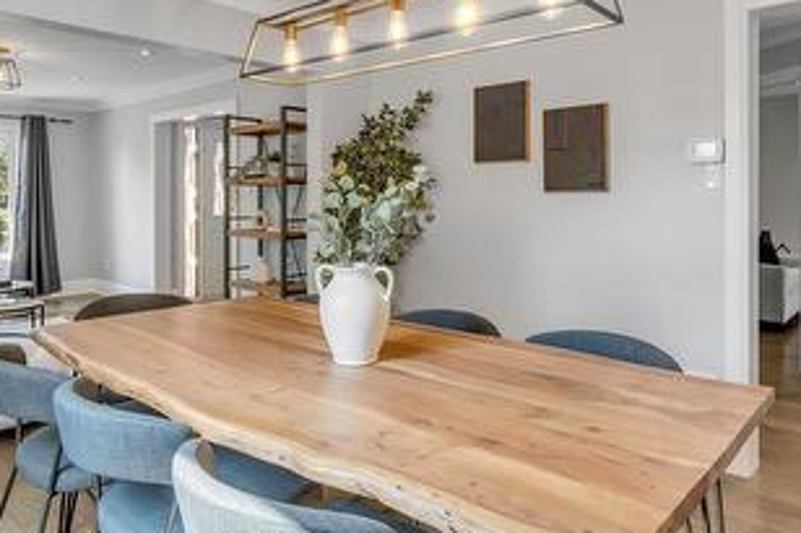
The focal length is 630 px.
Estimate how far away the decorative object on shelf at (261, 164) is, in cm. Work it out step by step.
Edges: (237, 169), (280, 166)
Actual span ≈ 32.4 cm
Span in pixels = √((280 − 237)² + (169 − 166)²) = 43 px
Depth = focal length × actual span / span in pixels = 630 × 32.4 / 43 = 474.7 cm
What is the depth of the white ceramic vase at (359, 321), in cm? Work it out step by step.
Edges: (356, 262), (355, 367)
Actual span ≈ 29.8 cm
Span in pixels = √((356 − 355)² + (367 − 262)²) = 105 px
Depth = focal length × actual span / span in pixels = 630 × 29.8 / 105 = 178.8 cm
